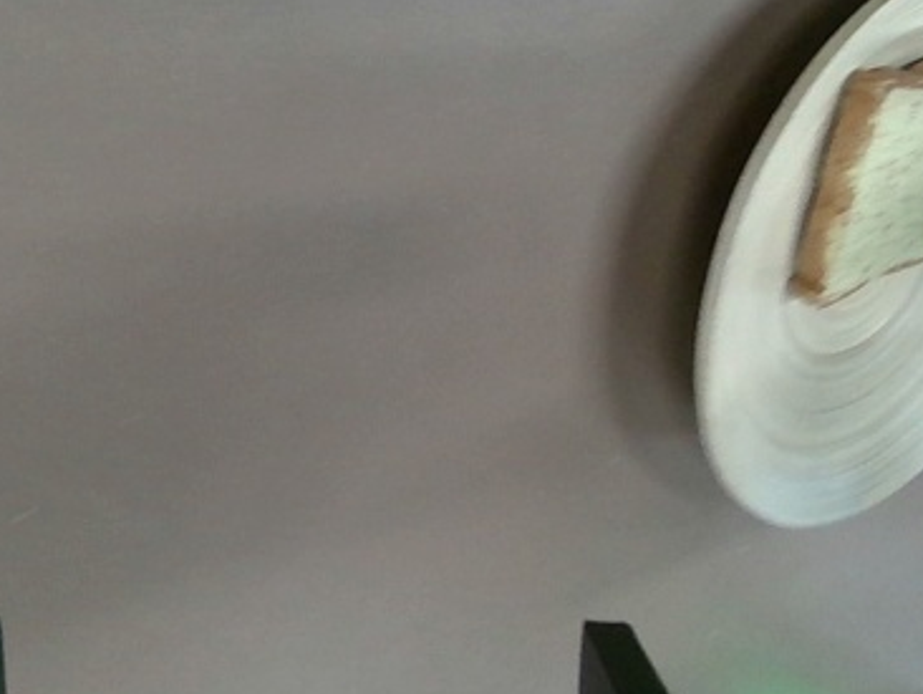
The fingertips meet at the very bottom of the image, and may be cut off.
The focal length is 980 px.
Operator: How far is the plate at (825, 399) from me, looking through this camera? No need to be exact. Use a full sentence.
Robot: The distance from the camera to the plate is 52 centimetres.
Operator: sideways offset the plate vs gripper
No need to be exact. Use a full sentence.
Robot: Measured sideways from the fingers, the position of the plate is 26 centimetres to the right.
